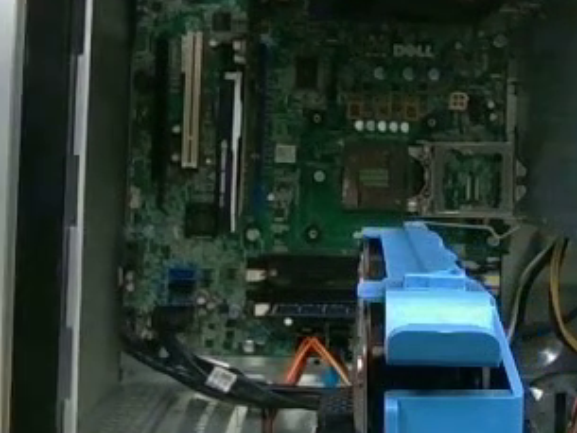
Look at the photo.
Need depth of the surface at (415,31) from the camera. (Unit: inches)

18.8 inches.

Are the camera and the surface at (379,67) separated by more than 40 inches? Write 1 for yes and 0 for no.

0

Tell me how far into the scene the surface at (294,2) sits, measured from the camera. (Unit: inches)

18.9 inches.

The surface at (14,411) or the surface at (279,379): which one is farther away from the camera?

The surface at (279,379).

